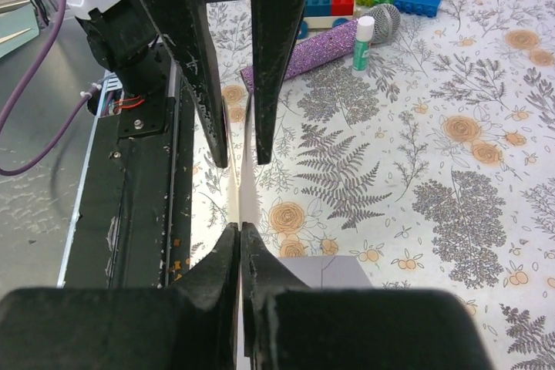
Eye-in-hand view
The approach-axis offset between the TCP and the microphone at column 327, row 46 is 367 mm.
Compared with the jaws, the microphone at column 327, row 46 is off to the right.
